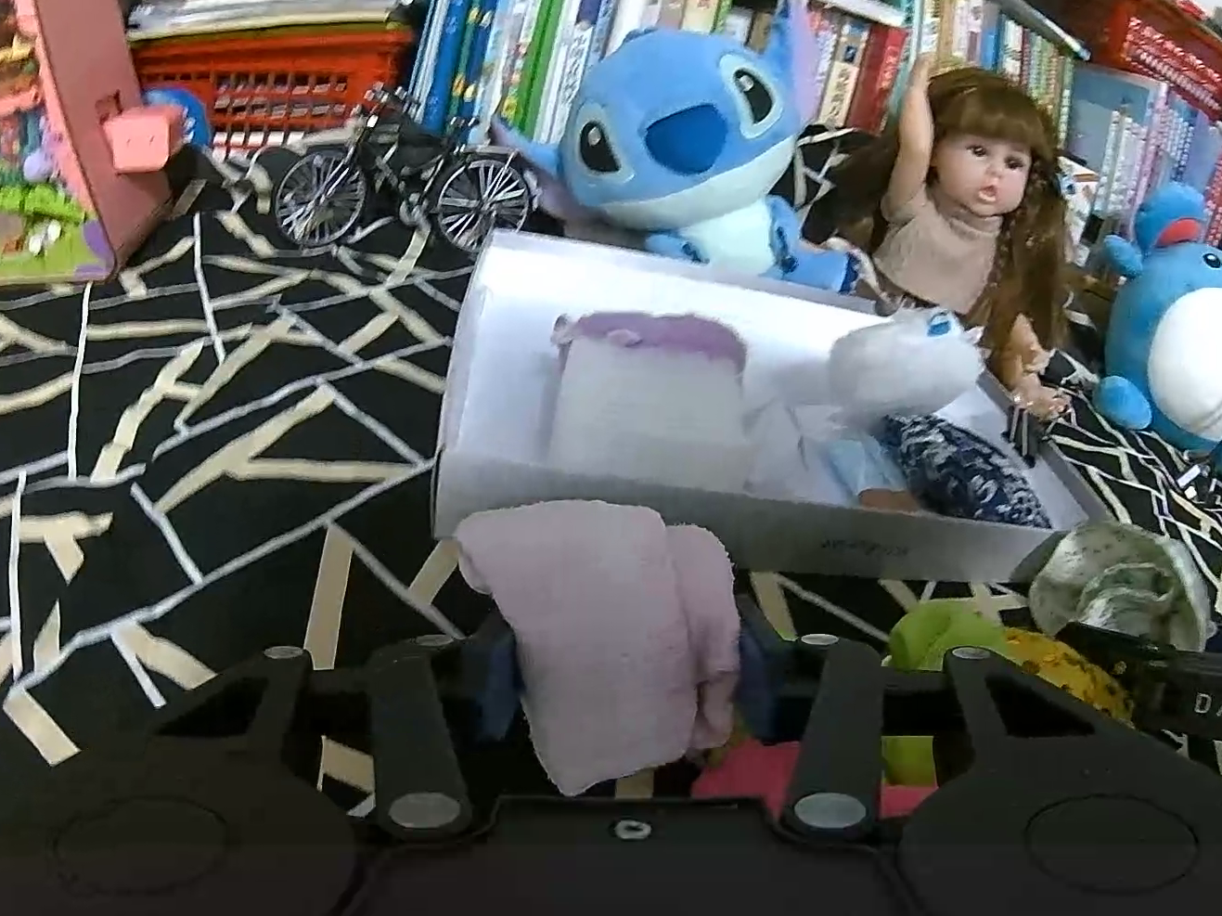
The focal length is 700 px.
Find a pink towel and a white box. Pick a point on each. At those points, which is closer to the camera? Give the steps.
Pink towel: at (609, 628), depth ≈ 12.1 cm
White box: at (822, 531), depth ≈ 23.6 cm
Comparison: 12.1 < 23.6
Answer: pink towel
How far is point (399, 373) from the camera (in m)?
0.300
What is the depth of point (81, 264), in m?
0.305
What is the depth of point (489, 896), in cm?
4.7
